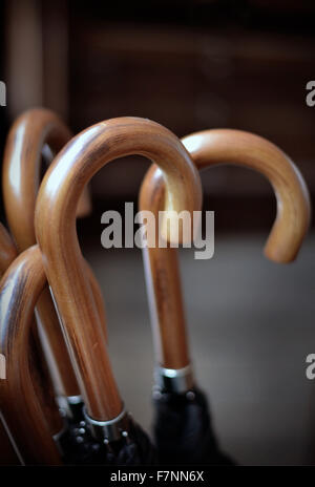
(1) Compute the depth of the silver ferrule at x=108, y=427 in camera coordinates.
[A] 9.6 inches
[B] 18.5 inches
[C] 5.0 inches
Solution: [B] 18.5 inches
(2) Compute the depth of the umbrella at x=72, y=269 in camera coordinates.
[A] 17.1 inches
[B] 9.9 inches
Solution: [A] 17.1 inches
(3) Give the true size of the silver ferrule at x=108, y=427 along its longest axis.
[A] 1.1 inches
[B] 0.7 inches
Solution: [A] 1.1 inches
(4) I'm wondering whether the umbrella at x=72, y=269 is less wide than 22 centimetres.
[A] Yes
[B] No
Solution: [A] Yes
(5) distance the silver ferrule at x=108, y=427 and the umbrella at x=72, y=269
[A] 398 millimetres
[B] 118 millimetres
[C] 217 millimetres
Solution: [B] 118 millimetres
